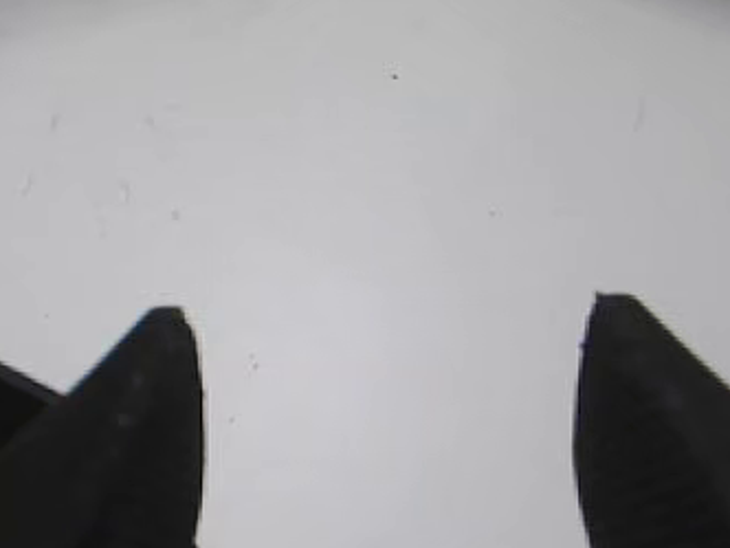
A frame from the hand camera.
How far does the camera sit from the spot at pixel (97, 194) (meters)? 0.412 meters
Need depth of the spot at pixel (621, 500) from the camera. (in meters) 0.106 meters
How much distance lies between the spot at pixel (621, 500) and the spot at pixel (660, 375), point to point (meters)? 0.014 meters
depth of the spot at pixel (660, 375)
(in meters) 0.100 meters
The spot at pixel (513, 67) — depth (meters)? 0.447 meters
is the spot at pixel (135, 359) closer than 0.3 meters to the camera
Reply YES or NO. YES
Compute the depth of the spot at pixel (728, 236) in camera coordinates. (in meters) 0.399 meters
